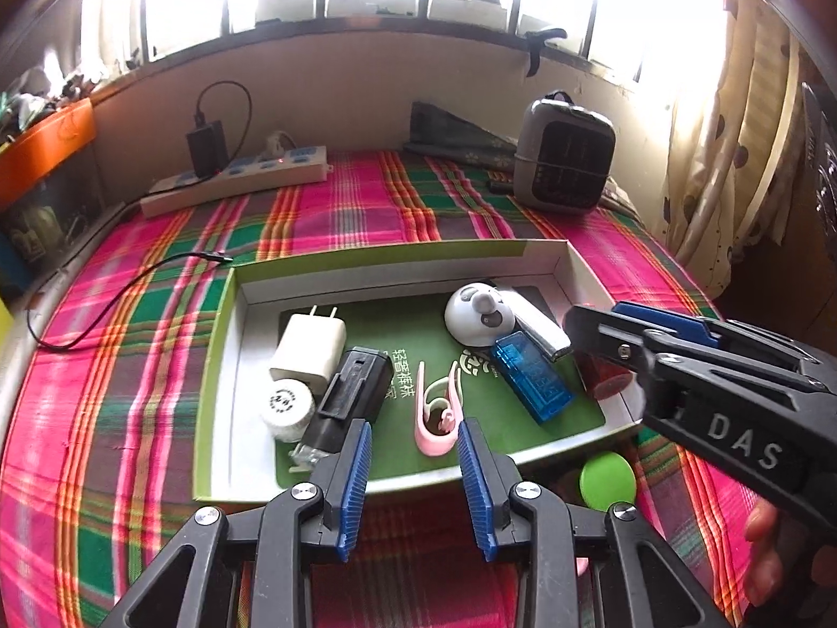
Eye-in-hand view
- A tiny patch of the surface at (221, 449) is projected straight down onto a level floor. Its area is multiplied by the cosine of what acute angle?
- 87°.
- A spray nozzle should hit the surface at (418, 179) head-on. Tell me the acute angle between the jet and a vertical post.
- 0°.
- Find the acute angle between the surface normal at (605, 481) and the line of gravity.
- 1°.
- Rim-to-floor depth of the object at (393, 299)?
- 0.03 m.
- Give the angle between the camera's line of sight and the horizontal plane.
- 45°.
